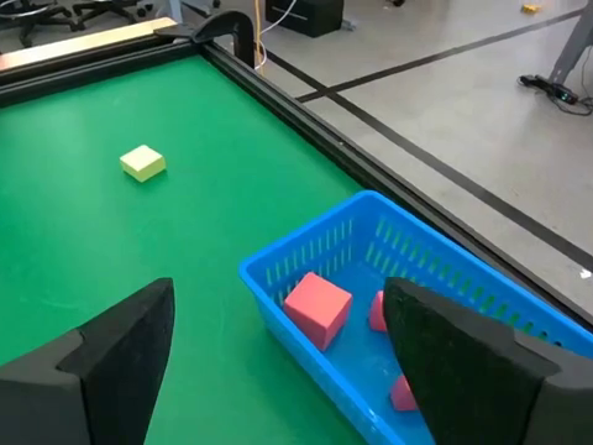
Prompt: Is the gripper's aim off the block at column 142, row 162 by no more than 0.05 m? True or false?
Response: False

